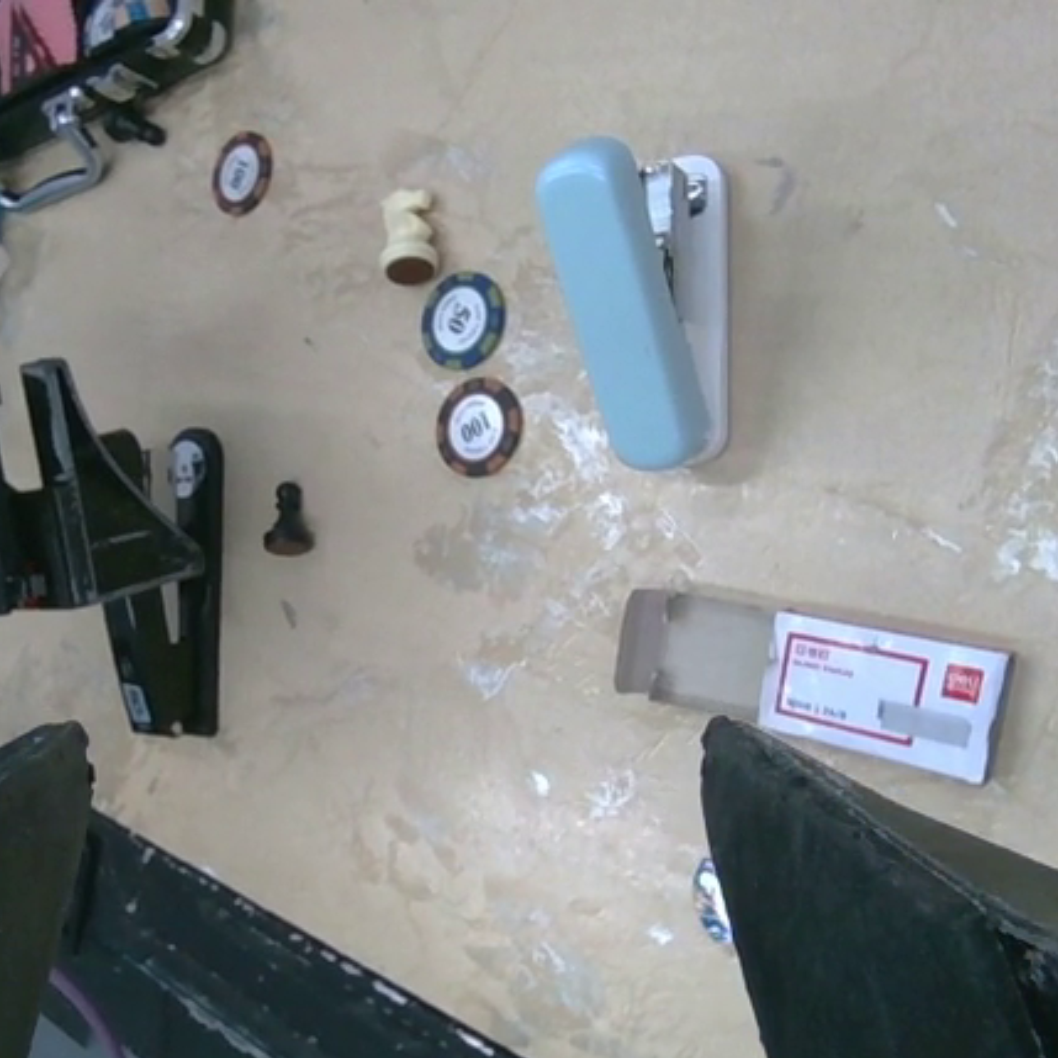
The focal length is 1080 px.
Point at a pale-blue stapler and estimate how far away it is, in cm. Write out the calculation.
Pixel: (635, 220)
Edge pixels: (630, 151), (634, 466)
Apparent span = √((634 − 630)² + (466 − 151)²) = 315 px
Actual span ≈ 9.6 cm
Distance from the camera = focal length × actual span ÷ apparent span = 1080 × 9.6 ÷ 315 = 32.9 cm
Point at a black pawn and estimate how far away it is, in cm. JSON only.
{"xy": [287, 541], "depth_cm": 48.2}
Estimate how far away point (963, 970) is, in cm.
7.9
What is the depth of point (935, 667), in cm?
31.5
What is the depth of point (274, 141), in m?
0.507
